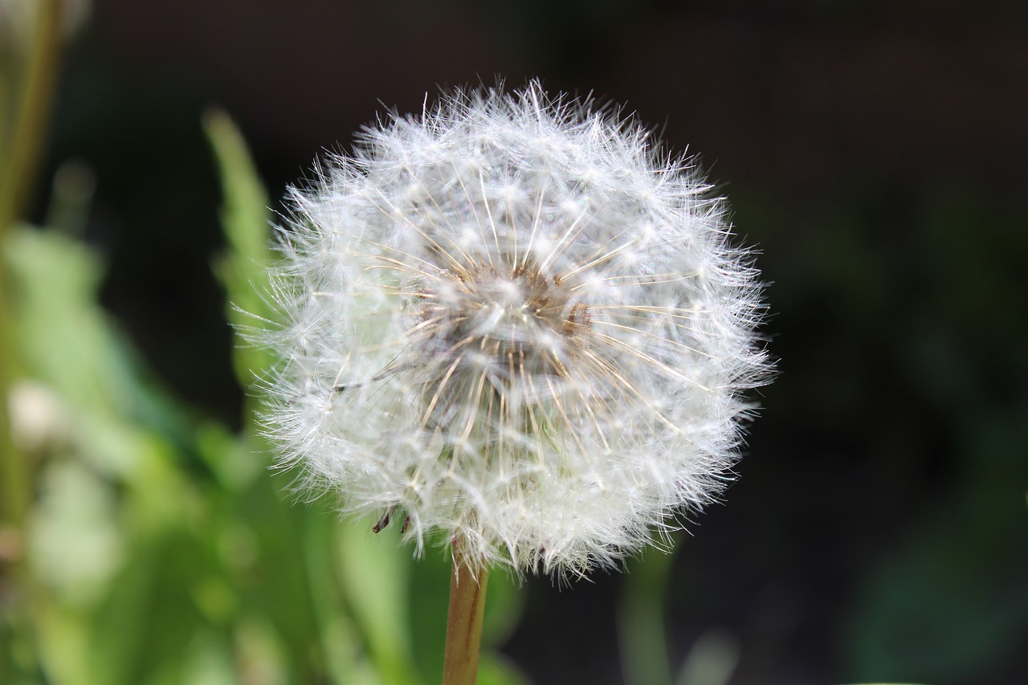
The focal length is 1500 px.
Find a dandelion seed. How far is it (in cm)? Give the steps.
Pixel: (512, 333)
Edges: (282, 242), (738, 420)
Span in the image = √((738 − 282)² + (420 − 242)²) = 490 px
Actual span ≈ 4.3 cm
Depth = focal length × actual span / span in the image = 1500 × 4.3 / 490 = 13.2 cm
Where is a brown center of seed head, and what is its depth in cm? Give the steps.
Pixel: (502, 322)
Edges: (418, 314), (588, 330)
Span in the image = √((588 − 418)² + (330 − 314)²) = 171 px
Actual span ≈ 1.5 cm
Depth = focal length × actual span / span in the image = 1500 × 1.5 / 171 = 13.2 cm
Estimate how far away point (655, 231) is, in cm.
13.9
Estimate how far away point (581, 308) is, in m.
0.129
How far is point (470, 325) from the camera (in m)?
0.126
